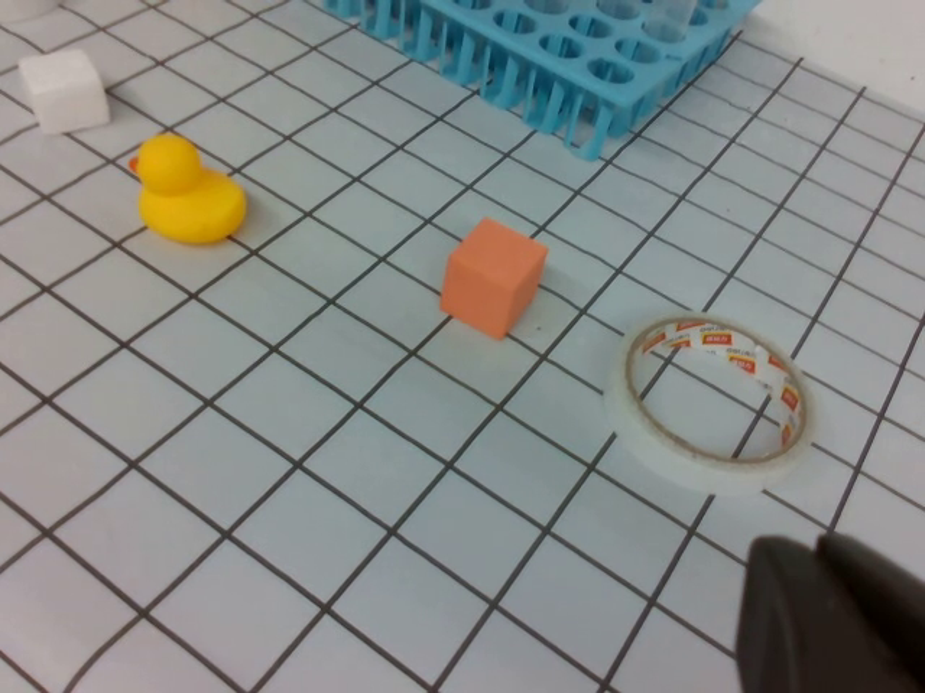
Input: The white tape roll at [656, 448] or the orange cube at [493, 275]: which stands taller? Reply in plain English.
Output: The one that's taller is the orange cube.
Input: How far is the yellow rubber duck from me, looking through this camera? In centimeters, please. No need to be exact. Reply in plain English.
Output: From where the picture was taken, the yellow rubber duck is about 42 cm away.
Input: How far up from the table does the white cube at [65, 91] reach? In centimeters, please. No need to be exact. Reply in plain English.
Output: The white cube at [65, 91] stands 2 cm high.
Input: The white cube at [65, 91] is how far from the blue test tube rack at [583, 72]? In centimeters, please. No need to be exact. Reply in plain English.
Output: The direct distance between the blue test tube rack at [583, 72] and the white cube at [65, 91] works out to 28 cm.
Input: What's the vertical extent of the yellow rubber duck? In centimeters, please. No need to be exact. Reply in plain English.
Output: The yellow rubber duck stands 5 cm high.
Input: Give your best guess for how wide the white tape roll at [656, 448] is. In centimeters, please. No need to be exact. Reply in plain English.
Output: The white tape roll at [656, 448] is approximately 9 cm in width.
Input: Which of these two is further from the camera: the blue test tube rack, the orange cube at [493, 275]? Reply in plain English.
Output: Between the orange cube at [493, 275] and the blue test tube rack, the one that lies farther from the camera is the blue test tube rack.
